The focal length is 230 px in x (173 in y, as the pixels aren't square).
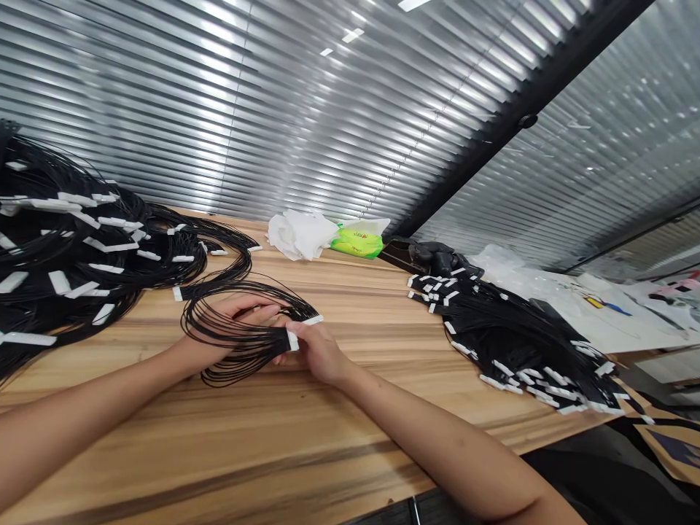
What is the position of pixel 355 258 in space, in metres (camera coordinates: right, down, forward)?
(0.011, -0.013, 0.596)

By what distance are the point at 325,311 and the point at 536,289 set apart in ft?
2.593

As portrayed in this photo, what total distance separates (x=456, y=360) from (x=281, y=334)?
1.127 feet

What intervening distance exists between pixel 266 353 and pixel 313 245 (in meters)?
0.313

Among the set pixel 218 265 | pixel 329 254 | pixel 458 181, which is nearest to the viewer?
pixel 218 265

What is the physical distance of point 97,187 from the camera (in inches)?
8.02

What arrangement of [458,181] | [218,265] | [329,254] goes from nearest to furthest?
[218,265] → [329,254] → [458,181]

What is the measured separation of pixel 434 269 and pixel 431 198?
0.860 feet

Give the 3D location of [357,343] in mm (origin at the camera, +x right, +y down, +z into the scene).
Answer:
(10, 168, 368)

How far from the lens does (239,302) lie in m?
0.235

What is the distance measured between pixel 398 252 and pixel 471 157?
1.117ft

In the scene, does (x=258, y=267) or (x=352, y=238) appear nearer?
(x=258, y=267)

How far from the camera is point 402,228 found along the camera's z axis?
0.766 metres

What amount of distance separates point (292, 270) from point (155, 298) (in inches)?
8.98

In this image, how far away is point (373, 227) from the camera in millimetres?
588

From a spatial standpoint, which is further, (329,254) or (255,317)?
(329,254)

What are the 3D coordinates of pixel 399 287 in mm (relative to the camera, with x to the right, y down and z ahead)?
(111, 77, 563)

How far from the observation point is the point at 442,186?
0.658 metres

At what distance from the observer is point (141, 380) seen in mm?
166

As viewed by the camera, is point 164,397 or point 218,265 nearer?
point 164,397

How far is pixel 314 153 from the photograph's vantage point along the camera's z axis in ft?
18.406

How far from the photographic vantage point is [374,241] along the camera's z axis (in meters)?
0.604

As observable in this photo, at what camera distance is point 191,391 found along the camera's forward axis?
0.696ft
